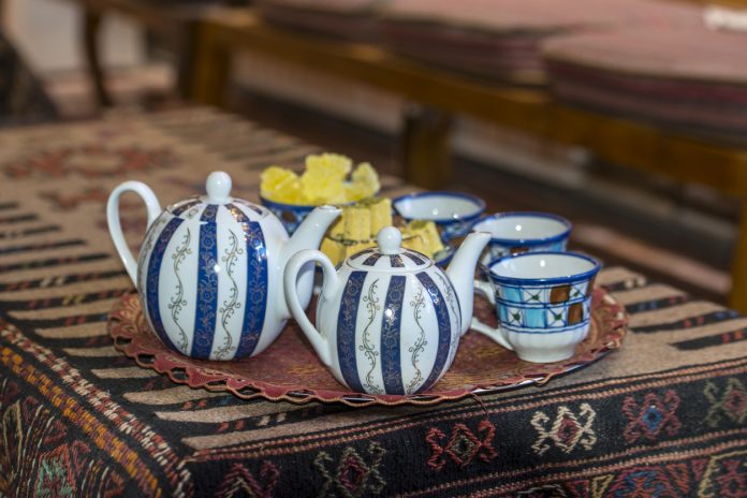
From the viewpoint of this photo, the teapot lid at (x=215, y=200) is 1.3 metres away.
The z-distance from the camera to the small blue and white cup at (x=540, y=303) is 1.3 metres.
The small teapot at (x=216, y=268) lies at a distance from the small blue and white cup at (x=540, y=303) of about 0.2 metres.
